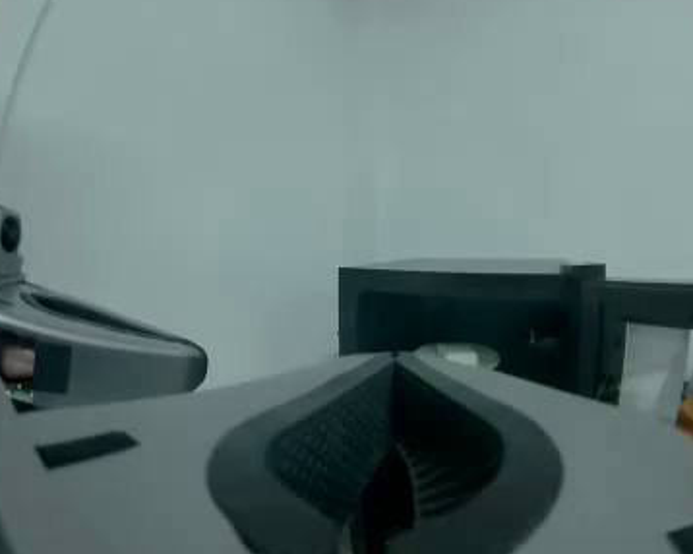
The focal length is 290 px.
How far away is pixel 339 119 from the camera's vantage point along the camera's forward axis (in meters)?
0.913

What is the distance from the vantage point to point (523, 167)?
0.658m

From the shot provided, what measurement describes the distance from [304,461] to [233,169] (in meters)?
0.741

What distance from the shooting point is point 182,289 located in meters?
0.640

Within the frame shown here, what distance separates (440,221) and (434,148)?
0.233 meters

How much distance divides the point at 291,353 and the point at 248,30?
914mm

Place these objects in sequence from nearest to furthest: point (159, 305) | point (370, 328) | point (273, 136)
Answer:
1. point (370, 328)
2. point (159, 305)
3. point (273, 136)

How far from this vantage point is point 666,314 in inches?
6.71

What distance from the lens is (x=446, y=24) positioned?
71.5 centimetres

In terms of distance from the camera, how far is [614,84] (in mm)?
462

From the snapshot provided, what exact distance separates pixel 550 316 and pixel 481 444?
1.249 ft

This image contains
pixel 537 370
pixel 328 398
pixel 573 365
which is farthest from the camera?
pixel 537 370

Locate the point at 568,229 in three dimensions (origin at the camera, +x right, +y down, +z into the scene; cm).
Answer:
(56.8, -10.3, 61.3)

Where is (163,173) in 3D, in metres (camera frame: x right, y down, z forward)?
(-0.403, -0.204, 0.576)

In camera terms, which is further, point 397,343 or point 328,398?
point 397,343

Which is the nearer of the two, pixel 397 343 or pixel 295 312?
pixel 397 343

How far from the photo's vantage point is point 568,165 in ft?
1.923

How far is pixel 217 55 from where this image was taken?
0.593 metres

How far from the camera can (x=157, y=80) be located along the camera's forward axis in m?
0.512

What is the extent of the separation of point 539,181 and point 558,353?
0.521 m

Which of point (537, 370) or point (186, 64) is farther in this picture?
point (186, 64)

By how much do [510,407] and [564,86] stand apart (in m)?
0.909

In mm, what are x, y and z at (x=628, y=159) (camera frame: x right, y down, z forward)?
(708, -270, 487)
